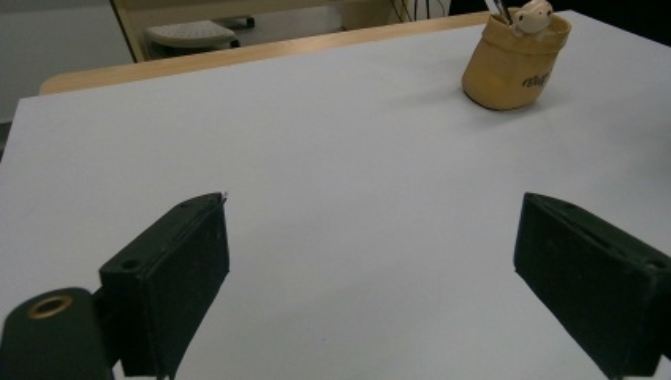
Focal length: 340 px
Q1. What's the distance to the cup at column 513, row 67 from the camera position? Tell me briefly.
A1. The cup at column 513, row 67 lies at roughly 0.320 meters from the camera.

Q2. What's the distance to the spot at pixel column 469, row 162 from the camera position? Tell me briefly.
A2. The spot at pixel column 469, row 162 lies at roughly 0.292 meters from the camera.

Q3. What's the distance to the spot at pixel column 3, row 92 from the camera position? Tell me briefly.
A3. The spot at pixel column 3, row 92 lies at roughly 1.103 meters from the camera.

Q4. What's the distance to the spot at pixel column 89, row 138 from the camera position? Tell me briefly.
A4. The spot at pixel column 89, row 138 lies at roughly 0.296 meters from the camera.

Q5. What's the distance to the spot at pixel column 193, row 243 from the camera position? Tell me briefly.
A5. The spot at pixel column 193, row 243 lies at roughly 0.077 meters from the camera.

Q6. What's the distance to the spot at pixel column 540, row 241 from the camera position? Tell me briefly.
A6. The spot at pixel column 540, row 241 lies at roughly 0.085 meters from the camera.

